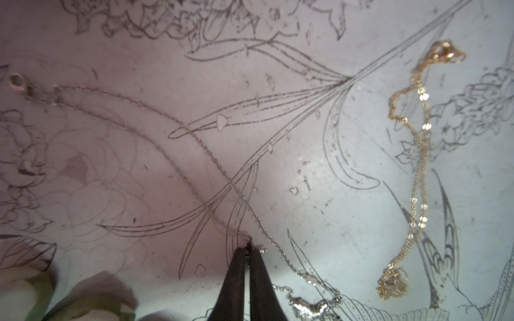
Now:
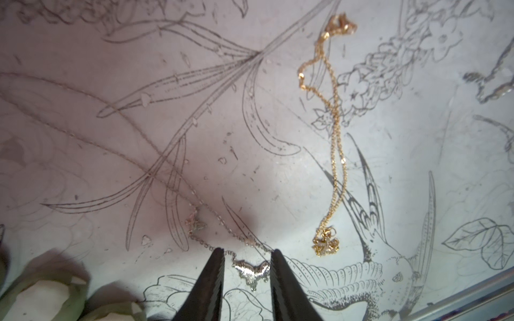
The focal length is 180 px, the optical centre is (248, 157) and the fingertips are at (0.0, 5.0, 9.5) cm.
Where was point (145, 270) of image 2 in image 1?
[194, 300]
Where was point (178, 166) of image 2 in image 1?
[246, 194]
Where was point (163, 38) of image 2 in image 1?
[249, 58]
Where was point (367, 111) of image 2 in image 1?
[458, 146]
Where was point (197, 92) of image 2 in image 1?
[278, 117]
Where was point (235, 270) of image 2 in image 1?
[291, 307]
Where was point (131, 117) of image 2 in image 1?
[203, 140]
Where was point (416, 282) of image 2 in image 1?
out of view
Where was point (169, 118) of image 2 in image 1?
[244, 143]
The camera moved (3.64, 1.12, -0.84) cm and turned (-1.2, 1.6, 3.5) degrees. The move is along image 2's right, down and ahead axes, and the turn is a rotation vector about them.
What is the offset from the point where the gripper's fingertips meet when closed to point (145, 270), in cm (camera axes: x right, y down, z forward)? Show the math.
In image 1: (194, 300)
Lens distortion: small
Corrected for the turn = (194, 300) rotated by (1.2, -1.6, -3.5) degrees = (198, 298)
Shift in x = 198 - 145 = 53 px
Pixels from centre = 198 - 248 = -50 px
Depth = (focal length * move right - pixels from centre * move ahead) / shift = (180 * 3.64 - (-50) * (-0.84)) / 53 = (655.2 - 42) / 53 = 613.2 / 53 = 11.6 cm
Right of the camera ~ -6.6 cm
Down from the camera ~ 6.8 cm
From the fingertips = (right, down, depth) - fingertips = (-6.6, 6.8, 11.6) - (0.0, 5.0, 9.5) = (-6.6, 1.8, 2.1) cm
Between the fingers? no
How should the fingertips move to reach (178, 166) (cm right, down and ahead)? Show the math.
In image 1: (246, 194)
Lens distortion: small
Corrected for the turn = (246, 194) rotated by (1.2, -1.6, -3.5) degrees = (243, 190)
Shift in x = 243 - 178 = 65 px
Pixels from centre = 243 - 248 = -5 px
Depth = (focal length * move right - pixels from centre * move ahead) / shift = (180 * 3.64 - (-5) * (-0.84)) / 65 = (655.2 - 4.2) / 65 = 651 / 65 = 10.0 cm
Right of the camera = (x - centre x) * depth / focal length = (178 - 248) * 10.0 / 180 = -3.9 cm
Down from the camera = (y - centre y) * depth / focal length = (166 - 157) * 10.0 / 180 = 0.5 cm
From the fingertips = (right, down, depth) - fingertips = (-3.9, 0.5, 10.0) - (0.0, 5.0, 9.5) = (-3.9, -4.5, 0.5) cm
Between the fingers? no
